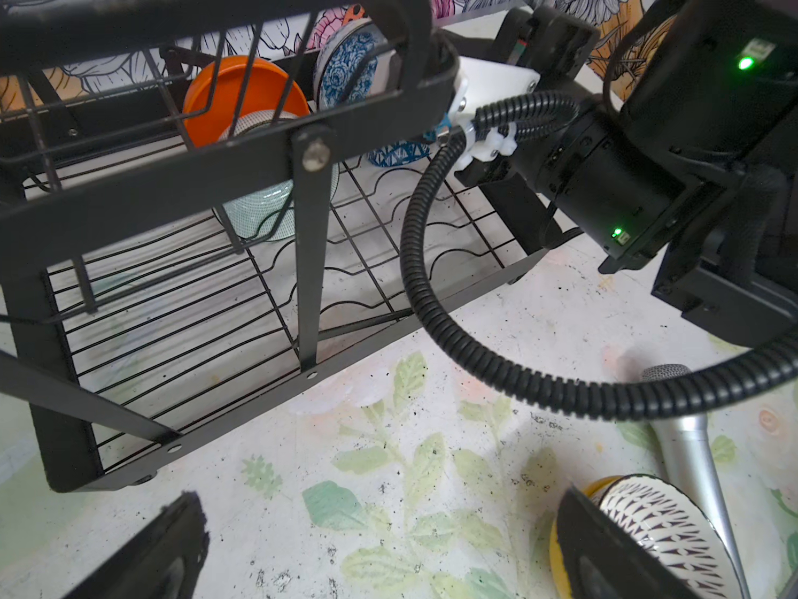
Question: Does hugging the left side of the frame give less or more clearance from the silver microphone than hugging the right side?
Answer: more

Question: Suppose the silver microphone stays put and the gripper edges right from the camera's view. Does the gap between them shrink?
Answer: yes

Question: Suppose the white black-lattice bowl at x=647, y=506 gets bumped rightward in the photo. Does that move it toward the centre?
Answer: no

